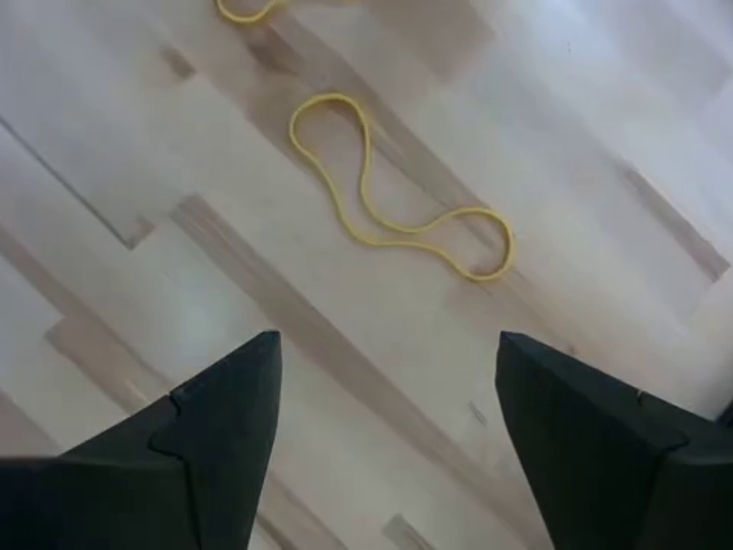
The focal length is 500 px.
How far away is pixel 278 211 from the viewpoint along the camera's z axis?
249mm

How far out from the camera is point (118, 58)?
246 millimetres

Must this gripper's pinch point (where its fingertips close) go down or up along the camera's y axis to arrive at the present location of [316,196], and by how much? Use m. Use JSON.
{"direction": "up", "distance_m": 0.058}

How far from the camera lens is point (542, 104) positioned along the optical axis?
270mm

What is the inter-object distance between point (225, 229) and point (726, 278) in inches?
10.61

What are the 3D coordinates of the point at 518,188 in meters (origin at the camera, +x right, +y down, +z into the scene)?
(0.080, -0.046, 0.265)

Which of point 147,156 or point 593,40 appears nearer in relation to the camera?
point 147,156

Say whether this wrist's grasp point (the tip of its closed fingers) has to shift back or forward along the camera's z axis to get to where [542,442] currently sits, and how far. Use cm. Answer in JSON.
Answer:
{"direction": "back", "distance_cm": 2.2}

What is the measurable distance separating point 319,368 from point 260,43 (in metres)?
0.17

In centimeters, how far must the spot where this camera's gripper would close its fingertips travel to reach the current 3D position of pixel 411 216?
15.6

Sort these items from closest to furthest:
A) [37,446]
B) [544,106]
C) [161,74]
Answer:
1. [37,446]
2. [161,74]
3. [544,106]

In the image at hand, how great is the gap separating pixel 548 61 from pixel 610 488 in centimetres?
25.8

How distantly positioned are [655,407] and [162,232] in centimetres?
22.4

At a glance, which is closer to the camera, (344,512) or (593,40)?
(344,512)

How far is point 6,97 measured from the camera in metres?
0.24

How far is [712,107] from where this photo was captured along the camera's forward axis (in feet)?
0.92

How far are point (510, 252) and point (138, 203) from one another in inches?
7.48

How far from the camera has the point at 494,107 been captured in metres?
0.27

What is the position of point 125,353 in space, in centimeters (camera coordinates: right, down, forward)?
(-11.6, 3.8, 23.5)

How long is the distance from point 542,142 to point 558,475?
0.727ft

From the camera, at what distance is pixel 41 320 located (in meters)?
0.23

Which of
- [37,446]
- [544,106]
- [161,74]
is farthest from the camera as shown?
[544,106]

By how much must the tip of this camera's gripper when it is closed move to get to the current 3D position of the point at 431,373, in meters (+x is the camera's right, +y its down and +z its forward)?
(0.025, 0.031, 0.142)

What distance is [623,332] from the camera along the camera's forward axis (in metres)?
0.27

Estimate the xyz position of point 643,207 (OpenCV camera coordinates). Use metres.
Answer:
(0.150, -0.037, 0.272)

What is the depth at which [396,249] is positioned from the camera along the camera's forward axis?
254 millimetres
